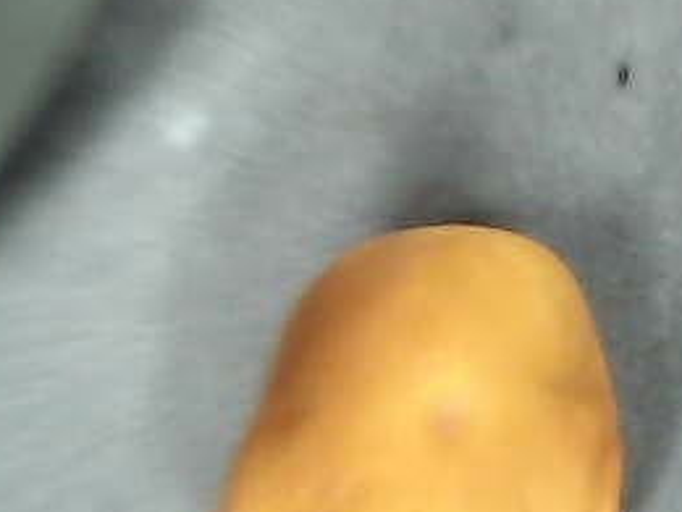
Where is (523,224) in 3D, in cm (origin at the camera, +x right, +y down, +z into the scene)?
(3.6, -0.6, 23.2)

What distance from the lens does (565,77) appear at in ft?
0.772

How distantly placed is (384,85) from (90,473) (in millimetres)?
98

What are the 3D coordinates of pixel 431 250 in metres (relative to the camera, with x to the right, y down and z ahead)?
(0.015, -0.001, 0.191)

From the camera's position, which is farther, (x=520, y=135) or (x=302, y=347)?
(x=520, y=135)

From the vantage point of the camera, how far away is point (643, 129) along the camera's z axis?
0.762 feet

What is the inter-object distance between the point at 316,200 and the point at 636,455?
3.12 inches

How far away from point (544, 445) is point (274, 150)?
0.092 meters

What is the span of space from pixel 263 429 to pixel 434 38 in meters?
0.093

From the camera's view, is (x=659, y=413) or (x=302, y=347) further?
(x=659, y=413)

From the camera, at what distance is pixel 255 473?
18.6 cm

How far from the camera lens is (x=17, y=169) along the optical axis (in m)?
0.247

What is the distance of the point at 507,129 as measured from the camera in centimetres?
23.5

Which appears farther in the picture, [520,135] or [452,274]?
[520,135]

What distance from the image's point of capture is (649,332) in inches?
8.94

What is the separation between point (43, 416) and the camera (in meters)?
0.239

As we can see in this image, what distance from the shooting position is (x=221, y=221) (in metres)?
0.240

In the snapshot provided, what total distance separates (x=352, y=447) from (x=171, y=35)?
0.109 metres

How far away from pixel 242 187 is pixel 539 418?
89 millimetres

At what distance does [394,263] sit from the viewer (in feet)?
0.627

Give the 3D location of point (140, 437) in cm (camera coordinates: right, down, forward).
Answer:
(-4.0, 3.6, 23.6)
